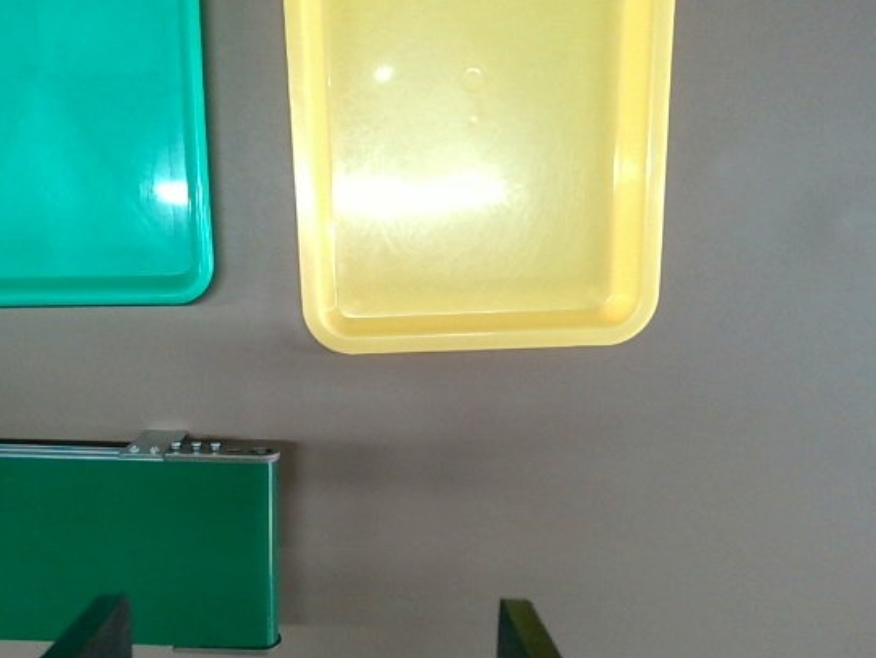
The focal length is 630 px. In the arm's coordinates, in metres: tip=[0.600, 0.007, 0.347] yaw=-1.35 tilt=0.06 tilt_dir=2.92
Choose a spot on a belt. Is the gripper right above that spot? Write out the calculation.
Belt: at (34, 540)
Going straight down, the gripper lands at: (354, 388)
Gap right in the picture ≈ -0.240 m
Gap up in the picture ≈ -0.102 m
Picture right, in the arm's axes = (cos(yaw), sin(yaw)) = (cos(-1.35), sin(-1.35)) = (0.219, -0.976)
Picture up, in the arm's axes = (-sin(yaw), cos(yaw)) = (0.976, 0.219)
Move = gap right · picture right + gap up · picture up = -0.240 · (0.219, -0.976) + (-0.102) · (0.976, 0.219) = (-0.152, 0.212) m
Goal = tip + move = (0.600, 0.007) + (-0.152, 0.212) = (0.448, 0.219) m
Length of the move = √((-0.152)² + 0.212²) = 0.261 m
Lined up (within 0.02 m)? 0.261 ≥ 0.02, so no
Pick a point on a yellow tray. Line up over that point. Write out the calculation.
Yellow tray: at (480, 175)
Going straight down, the gripper lands at: (354, 388)
Gap right in the picture ≈ 0.097 m
Gap up in the picture ≈ 0.162 m
Picture right, in the arm's axes = (cos(yaw), sin(yaw)) = (cos(-1.35), sin(-1.35)) = (0.219, -0.976)
Picture up, in the arm's axes = (-sin(yaw), cos(yaw)) = (0.976, 0.219)
Move = gap right · picture right + gap up · picture up = 0.097 · (0.219, -0.976) + 0.162 · (0.976, 0.219) = (0.179, -0.059) m
Goal = tip + move = (0.600, 0.007) + (0.179, -0.059) = (0.779, -0.052) m
Length of the move = √(0.179² + (-0.059)²) = 0.188 m
Lined up already (within 0.02 m)? 0.188 ≥ 0.02, so no
